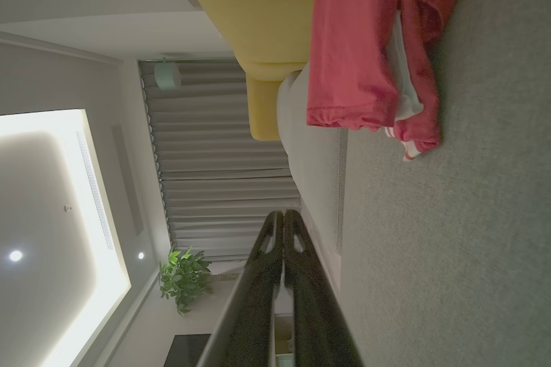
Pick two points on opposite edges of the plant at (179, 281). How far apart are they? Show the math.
Actual span ≈ 71.4 cm
Opposite edges: (161, 297), (204, 260)
Apparent span = √((204 - 161)² + (297 - 260)²) = 57 px
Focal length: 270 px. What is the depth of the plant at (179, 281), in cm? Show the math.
Distance from the camera = focal length · actual span / apparent span = 270 · 71.4 / 57 = 338.2 cm
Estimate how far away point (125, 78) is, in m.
3.234
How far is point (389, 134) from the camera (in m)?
0.228
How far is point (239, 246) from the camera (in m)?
4.225
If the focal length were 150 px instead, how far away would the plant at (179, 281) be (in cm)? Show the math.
Distance from the camera = focal length · actual span / apparent span = 150 · 71.4 / 57 = 187.9 cm
